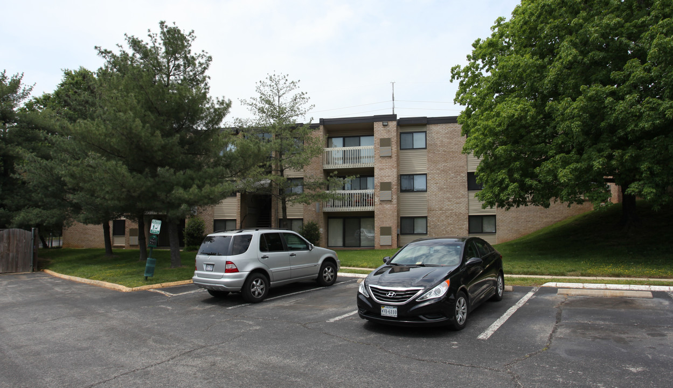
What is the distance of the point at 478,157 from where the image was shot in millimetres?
16719

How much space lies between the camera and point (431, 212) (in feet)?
80.6

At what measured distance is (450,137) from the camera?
81.0 ft

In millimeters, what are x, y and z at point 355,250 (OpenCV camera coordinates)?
(1153, 3348, 24000)

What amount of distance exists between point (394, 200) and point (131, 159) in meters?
14.4

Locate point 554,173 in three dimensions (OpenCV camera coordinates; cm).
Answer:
(756, -72, 1398)

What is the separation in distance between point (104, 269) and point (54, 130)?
32.1 ft

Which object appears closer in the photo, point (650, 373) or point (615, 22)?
point (650, 373)

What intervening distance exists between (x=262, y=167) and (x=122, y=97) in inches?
324

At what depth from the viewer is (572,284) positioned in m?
10.5

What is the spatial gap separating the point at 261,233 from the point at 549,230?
56.8 feet

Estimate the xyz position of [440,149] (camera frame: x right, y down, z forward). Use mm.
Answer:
(6377, -2759, 24750)

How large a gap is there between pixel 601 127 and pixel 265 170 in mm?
14613

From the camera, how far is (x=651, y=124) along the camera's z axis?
11922mm

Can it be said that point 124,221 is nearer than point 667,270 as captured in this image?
No

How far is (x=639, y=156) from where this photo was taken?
41.5ft

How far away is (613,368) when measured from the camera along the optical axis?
15.4 ft

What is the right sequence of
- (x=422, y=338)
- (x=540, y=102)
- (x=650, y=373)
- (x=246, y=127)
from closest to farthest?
(x=650, y=373) < (x=422, y=338) < (x=540, y=102) < (x=246, y=127)

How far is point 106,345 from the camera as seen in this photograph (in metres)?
6.25

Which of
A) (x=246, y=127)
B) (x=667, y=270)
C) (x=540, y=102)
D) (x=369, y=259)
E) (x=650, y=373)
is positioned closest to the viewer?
(x=650, y=373)

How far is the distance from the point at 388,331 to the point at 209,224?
2280cm

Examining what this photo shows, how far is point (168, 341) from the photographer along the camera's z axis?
6406 millimetres

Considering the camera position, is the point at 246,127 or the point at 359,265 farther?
the point at 246,127
